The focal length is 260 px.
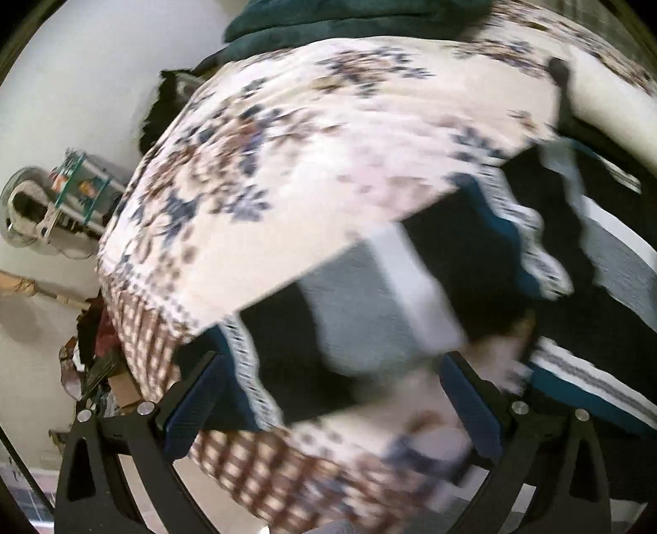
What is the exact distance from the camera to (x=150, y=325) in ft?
0.94

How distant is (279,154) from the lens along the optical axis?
30.6 centimetres

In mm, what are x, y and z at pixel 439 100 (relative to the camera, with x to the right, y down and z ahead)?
(139, -213, 254)

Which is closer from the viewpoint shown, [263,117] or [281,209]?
[281,209]

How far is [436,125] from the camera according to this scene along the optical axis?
9.51 inches

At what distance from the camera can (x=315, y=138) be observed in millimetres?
294

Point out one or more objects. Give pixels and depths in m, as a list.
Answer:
- floral bedspread (289, 161): 0.294 m

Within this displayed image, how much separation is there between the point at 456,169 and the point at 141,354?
0.46 metres

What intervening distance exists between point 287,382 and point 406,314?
0.10 metres

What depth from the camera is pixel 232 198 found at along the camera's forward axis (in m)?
0.31

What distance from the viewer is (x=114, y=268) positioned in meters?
0.40

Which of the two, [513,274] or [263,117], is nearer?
[513,274]

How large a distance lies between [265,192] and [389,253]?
0.17m

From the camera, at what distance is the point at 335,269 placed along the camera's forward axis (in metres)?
0.20

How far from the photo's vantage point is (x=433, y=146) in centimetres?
23.4

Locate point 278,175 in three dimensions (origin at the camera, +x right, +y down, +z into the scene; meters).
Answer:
(-0.060, -0.109, 0.290)

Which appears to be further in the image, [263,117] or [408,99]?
[263,117]

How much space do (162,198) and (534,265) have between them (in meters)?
0.54
